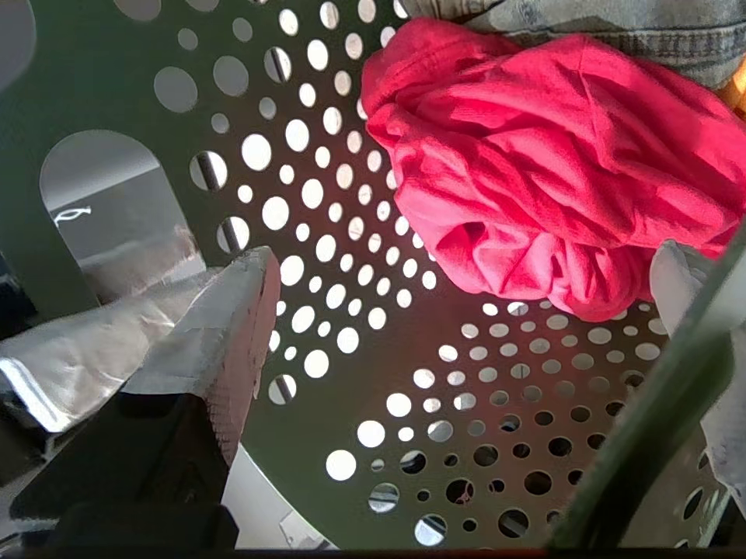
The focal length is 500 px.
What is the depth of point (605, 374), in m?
0.355
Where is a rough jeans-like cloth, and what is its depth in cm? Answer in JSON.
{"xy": [693, 36], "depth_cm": 23.9}
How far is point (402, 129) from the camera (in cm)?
27.0
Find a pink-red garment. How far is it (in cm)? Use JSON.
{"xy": [573, 157], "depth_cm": 25.1}
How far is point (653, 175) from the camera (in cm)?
25.3
